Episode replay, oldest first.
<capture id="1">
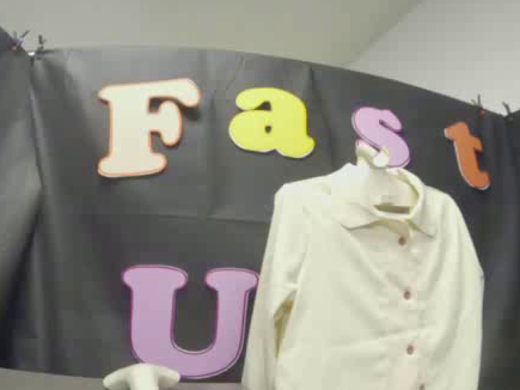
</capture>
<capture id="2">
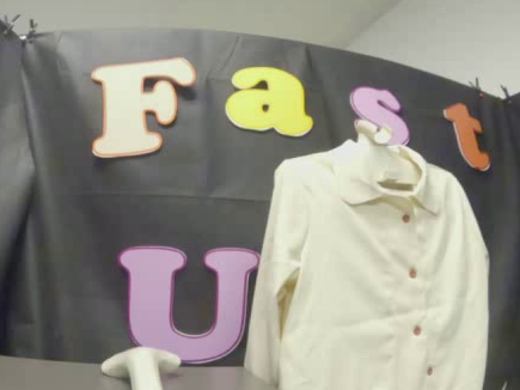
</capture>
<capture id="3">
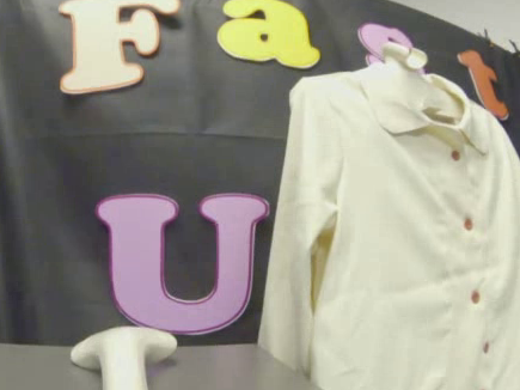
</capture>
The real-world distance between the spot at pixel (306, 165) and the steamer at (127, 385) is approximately 30 cm.
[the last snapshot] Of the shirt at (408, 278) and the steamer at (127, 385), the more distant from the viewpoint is the shirt.
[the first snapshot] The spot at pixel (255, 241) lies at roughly 94 cm from the camera.
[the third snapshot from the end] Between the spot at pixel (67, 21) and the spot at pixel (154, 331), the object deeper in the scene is the spot at pixel (67, 21).
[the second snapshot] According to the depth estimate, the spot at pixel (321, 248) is 57 cm from the camera.
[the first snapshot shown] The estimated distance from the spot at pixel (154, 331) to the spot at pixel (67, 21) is 238 cm.
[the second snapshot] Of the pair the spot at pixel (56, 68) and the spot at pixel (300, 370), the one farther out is the spot at pixel (56, 68).
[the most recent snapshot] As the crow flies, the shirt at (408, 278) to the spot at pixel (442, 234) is 9 cm.
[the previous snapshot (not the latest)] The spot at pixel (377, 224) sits 61 cm from the camera.
